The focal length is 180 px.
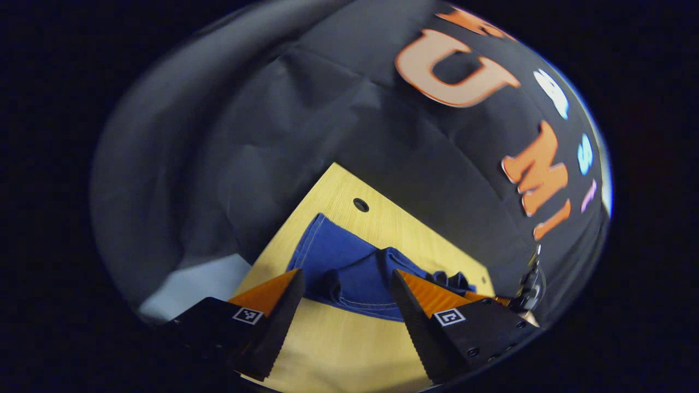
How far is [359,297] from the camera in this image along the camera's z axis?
269 millimetres

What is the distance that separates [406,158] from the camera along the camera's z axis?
54.2cm

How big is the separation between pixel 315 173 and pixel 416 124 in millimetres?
400

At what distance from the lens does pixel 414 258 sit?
47.6 centimetres

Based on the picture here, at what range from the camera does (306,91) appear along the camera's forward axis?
1.353 ft

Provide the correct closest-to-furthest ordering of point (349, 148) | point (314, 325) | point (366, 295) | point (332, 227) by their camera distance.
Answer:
point (314, 325) < point (366, 295) < point (332, 227) < point (349, 148)

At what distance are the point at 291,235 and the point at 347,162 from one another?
0.397 metres

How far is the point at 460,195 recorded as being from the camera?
55.8 cm

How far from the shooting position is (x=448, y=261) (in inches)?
22.65

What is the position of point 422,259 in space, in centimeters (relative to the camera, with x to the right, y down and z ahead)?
(23.5, 21.7, 49.5)

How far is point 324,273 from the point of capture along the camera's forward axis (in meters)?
0.277

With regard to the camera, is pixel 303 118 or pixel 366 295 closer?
pixel 366 295

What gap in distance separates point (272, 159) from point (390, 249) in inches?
19.27

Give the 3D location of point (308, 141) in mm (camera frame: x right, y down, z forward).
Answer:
(-136, -223, 543)

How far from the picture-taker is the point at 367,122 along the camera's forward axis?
0.493 m

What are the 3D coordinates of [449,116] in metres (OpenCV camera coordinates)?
(0.296, -0.278, 0.396)

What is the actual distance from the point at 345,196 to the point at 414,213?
330 millimetres

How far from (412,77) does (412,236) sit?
1.902 ft

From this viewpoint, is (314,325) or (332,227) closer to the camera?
(314,325)

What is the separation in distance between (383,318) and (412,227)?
42.7 cm

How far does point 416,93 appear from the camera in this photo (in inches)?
15.24

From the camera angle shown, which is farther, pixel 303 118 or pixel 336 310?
pixel 303 118

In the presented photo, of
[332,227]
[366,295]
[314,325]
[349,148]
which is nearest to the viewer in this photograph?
[314,325]
